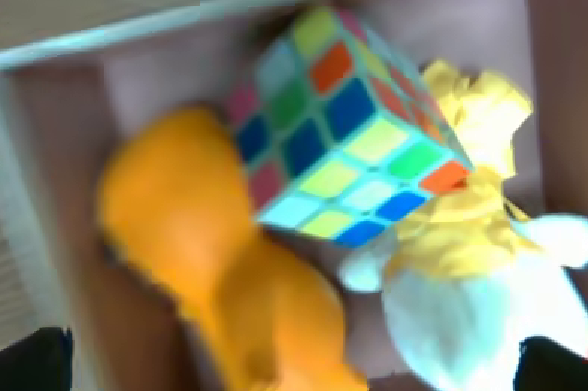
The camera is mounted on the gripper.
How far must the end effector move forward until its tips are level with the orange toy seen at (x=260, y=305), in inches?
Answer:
The forward distance from the fingertips along the gripper's axis to the orange toy seen at (x=260, y=305) is 2.7 inches.
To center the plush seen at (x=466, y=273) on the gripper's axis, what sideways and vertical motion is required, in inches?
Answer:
The in-plane displacement from the gripper axis to the plush seen at (x=466, y=273) amounts to 2.4 inches right and 1.3 inches down.
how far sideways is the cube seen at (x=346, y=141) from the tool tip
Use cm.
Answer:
Measured sideways from the fingers, the position of the cube seen at (x=346, y=141) is 1.5 centimeters right.
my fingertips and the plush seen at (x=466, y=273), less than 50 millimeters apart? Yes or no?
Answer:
No
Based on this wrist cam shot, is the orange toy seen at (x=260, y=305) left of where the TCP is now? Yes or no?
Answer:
Yes
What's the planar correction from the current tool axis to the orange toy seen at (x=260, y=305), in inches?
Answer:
To center the orange toy seen at (x=260, y=305) on the tool axis, the gripper moves 0.5 inches left and 1.8 inches down.
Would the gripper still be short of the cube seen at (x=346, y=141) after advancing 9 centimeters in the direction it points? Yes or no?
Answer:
No
